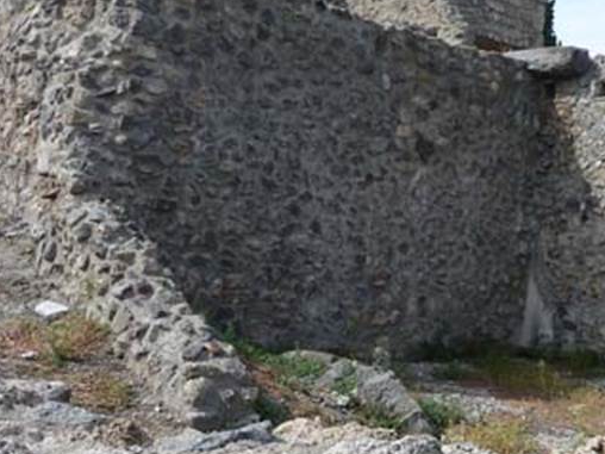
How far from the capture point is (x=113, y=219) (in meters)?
8.02

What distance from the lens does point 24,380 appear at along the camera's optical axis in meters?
5.46

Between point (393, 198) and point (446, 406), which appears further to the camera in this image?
point (393, 198)

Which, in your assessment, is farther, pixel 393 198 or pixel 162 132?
pixel 393 198

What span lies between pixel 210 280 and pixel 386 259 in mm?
1779

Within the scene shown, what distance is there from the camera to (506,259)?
36.4 ft

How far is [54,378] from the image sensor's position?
6.65 meters

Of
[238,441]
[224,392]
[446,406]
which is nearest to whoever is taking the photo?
[238,441]

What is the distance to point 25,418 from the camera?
3.83 metres

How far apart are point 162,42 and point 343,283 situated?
2210mm

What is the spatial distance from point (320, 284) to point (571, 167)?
2728 mm

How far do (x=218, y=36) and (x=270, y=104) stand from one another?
62 centimetres

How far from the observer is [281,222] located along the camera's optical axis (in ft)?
30.4

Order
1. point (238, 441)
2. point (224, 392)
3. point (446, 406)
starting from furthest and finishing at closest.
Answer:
point (446, 406), point (224, 392), point (238, 441)

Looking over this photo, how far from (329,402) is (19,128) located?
10.6 ft

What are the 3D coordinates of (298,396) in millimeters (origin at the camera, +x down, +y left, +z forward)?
(914, 23, 7270)

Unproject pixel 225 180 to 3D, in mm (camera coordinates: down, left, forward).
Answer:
(-303, 503, 8923)

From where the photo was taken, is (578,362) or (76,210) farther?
(578,362)

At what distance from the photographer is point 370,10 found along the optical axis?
12977 millimetres

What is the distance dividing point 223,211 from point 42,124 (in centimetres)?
129

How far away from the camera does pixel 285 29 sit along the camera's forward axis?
937 cm

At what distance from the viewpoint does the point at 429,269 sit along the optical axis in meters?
10.4

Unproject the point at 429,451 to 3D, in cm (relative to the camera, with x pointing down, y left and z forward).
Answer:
(46, -26, 275)
